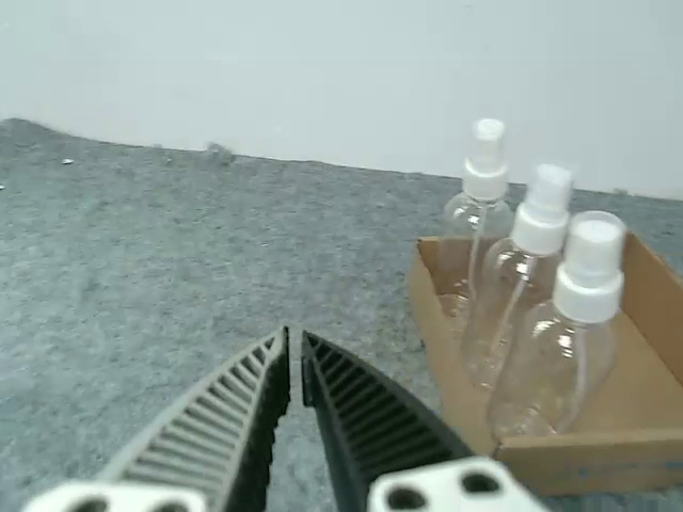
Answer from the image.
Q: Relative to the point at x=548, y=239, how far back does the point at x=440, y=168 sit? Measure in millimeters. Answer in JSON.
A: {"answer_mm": 262}
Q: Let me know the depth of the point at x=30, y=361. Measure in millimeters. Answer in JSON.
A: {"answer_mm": 289}
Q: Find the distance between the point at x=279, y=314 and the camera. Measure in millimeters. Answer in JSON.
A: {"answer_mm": 323}
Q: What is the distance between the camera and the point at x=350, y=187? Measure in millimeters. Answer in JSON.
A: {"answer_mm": 436}
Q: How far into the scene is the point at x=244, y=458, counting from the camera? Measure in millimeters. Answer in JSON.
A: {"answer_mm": 85}
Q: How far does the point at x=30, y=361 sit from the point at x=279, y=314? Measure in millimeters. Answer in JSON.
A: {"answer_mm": 150}
